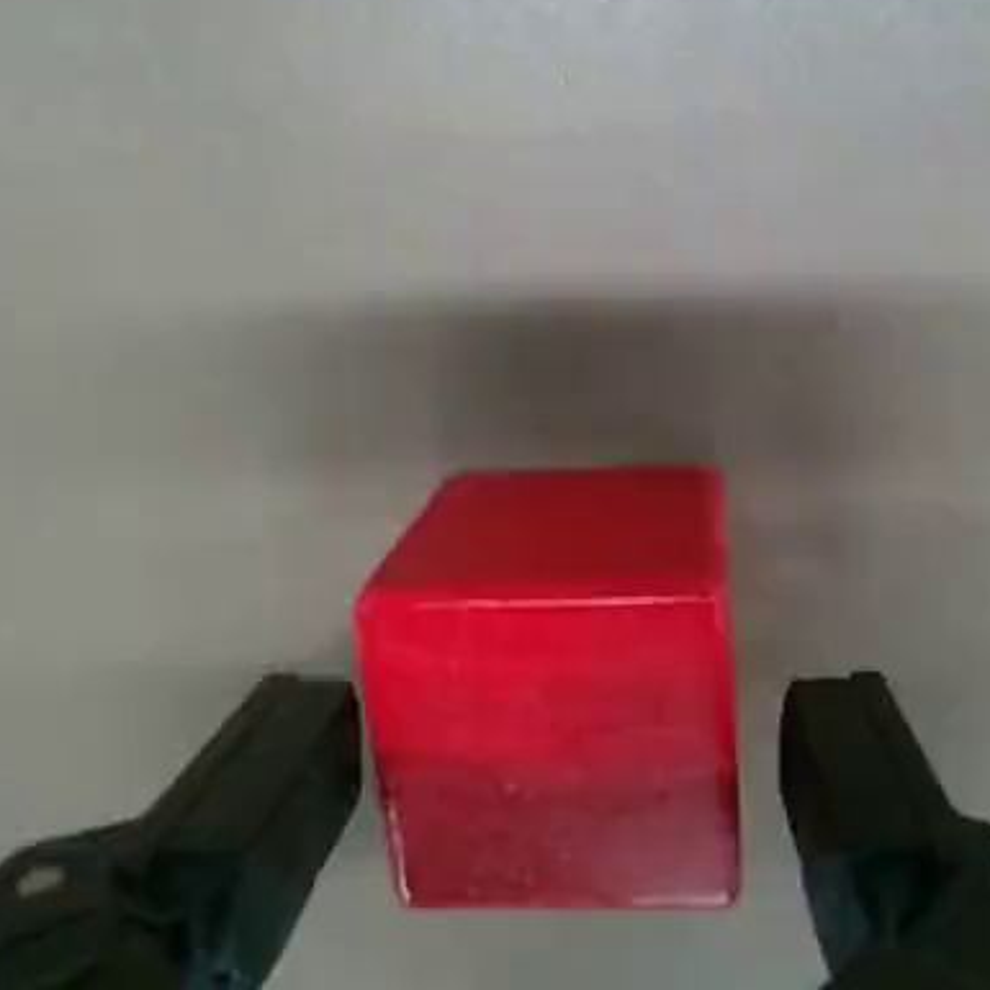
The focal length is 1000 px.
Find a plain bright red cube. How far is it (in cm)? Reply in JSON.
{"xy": [543, 628], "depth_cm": 12.1}
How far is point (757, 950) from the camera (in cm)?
19.4
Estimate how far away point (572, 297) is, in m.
0.17
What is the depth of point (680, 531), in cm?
13.9
